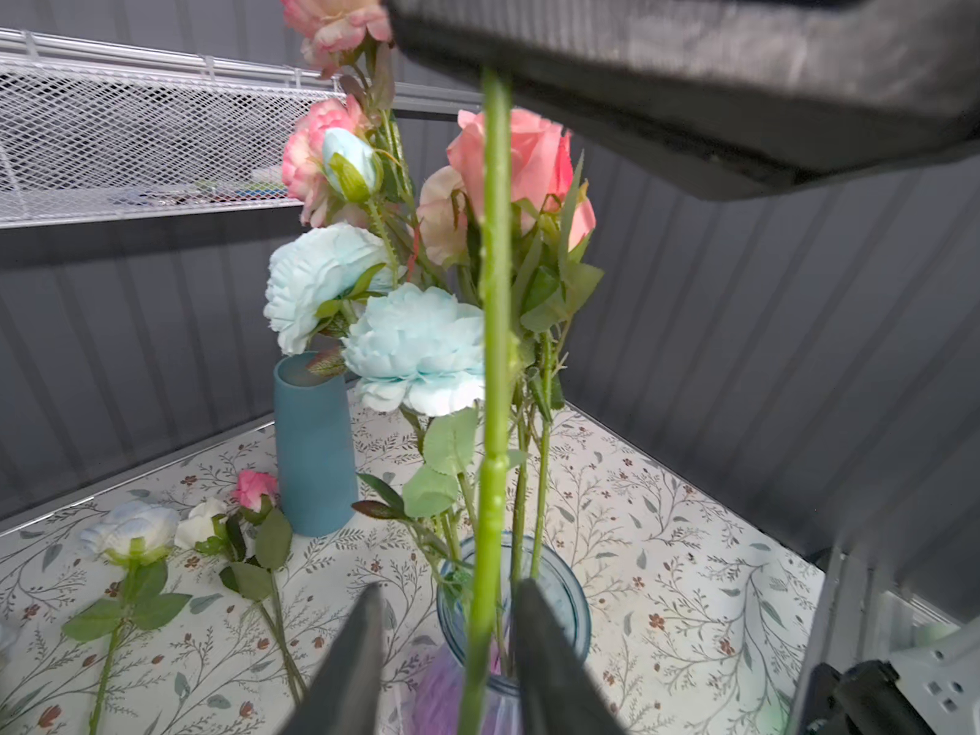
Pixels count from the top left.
### If a curtain were drawn across the photo starting from the right edge, would the vase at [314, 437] be hidden before the centre is?
no

### Which of left or right would make the claim 'the vase isn't on the gripper's ___' the truth, judging by the camera view?
right

